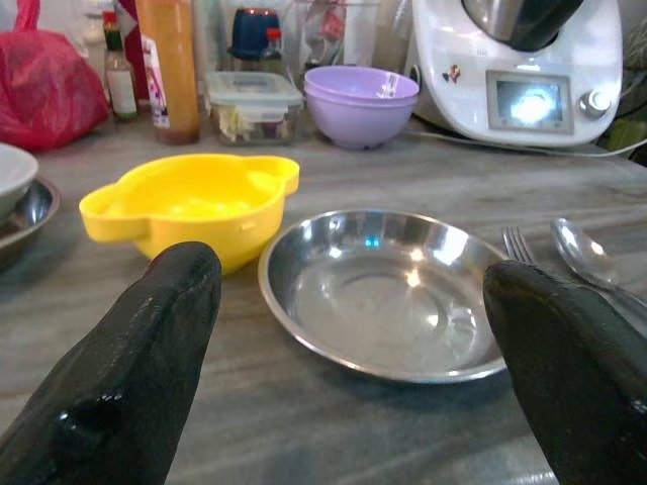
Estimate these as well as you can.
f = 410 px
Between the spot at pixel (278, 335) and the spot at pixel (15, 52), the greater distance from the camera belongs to the spot at pixel (15, 52).
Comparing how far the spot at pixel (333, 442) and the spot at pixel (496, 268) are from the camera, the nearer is the spot at pixel (496, 268).
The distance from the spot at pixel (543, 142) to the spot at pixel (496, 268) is 52 cm.
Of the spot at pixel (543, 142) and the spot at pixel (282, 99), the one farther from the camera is the spot at pixel (543, 142).
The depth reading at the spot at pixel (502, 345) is 9 cm.
